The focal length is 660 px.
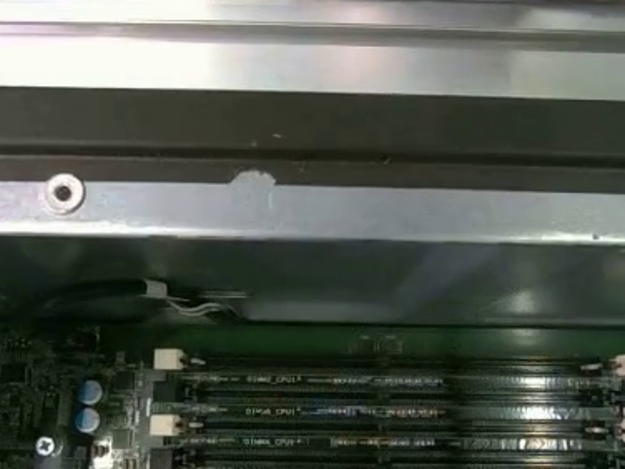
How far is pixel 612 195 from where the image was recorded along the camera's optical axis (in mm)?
83

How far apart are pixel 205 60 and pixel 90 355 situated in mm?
125

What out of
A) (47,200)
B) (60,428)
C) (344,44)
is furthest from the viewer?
(344,44)

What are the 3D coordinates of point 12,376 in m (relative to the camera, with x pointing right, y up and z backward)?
(-0.102, -0.048, -0.217)

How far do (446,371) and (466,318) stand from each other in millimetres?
22

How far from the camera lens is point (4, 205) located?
3.10 inches

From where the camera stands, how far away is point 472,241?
8.1 centimetres

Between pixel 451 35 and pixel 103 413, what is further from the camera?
pixel 451 35

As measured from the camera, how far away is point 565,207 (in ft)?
0.270

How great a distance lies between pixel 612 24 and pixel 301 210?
259mm

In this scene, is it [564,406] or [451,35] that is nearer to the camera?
[564,406]

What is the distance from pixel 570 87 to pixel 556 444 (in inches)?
5.81

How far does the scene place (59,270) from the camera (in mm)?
156

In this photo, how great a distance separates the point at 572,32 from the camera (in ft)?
0.940

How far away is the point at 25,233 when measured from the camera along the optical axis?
0.078 m

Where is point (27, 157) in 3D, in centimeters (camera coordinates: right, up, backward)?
(-3.5, 1.0, -8.0)

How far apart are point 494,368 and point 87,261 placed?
142mm

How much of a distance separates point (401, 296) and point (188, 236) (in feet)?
0.369

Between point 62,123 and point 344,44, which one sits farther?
point 344,44

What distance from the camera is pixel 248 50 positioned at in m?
0.271

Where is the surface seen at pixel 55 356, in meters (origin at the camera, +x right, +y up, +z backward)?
(-0.088, -0.042, -0.220)

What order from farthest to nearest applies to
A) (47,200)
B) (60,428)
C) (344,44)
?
(344,44)
(60,428)
(47,200)

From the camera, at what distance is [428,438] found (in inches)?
8.59
